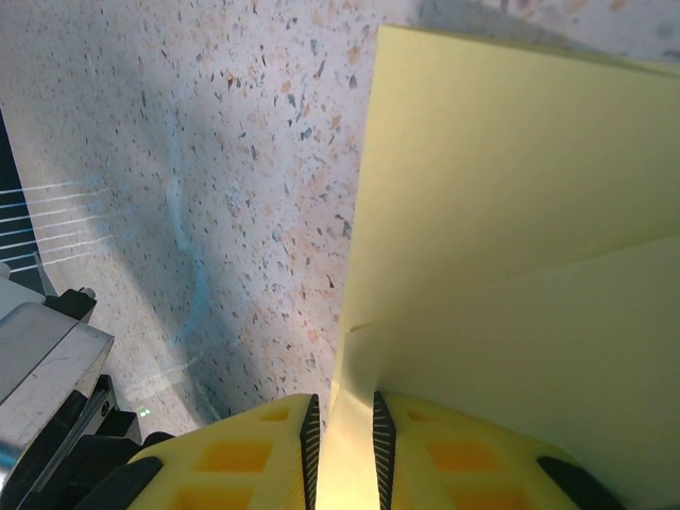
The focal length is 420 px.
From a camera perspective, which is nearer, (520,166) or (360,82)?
(520,166)

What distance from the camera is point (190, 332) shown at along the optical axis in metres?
0.18

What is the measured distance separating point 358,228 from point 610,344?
0.147 ft

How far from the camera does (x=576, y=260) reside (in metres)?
0.05

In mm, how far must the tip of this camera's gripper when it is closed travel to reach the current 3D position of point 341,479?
31

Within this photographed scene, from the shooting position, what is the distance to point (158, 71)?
13.5 cm

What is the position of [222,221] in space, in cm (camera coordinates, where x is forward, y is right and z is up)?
(13.0, -3.7, 1.2)

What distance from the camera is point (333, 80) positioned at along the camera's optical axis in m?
0.08

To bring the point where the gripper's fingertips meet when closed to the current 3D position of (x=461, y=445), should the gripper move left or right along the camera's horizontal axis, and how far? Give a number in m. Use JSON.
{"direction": "right", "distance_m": 0.018}

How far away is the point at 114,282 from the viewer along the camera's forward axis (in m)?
0.26

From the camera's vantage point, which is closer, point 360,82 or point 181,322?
point 360,82

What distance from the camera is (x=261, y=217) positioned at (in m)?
0.11

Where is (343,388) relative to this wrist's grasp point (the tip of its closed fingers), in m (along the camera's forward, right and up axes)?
(0.007, -0.001, 0.004)

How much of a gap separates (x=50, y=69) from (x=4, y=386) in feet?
0.73

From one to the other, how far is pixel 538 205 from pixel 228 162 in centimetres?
8.8

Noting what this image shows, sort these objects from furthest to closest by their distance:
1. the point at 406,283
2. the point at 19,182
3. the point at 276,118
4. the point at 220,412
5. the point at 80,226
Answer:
the point at 19,182, the point at 80,226, the point at 220,412, the point at 276,118, the point at 406,283

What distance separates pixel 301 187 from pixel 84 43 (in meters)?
0.16

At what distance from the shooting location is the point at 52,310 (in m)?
0.11

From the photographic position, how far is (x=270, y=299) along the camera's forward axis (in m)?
0.12

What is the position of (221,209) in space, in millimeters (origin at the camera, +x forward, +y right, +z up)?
(128, -37, 15)

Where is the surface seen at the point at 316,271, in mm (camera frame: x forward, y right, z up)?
(101, -6, -3)

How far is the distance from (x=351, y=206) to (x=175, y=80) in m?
0.08

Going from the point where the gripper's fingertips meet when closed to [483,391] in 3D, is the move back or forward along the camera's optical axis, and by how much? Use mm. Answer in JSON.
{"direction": "back", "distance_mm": 25}

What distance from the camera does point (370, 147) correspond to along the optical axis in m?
0.07

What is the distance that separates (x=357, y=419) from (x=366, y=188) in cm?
5.6

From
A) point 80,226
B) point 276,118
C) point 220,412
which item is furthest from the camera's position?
point 80,226
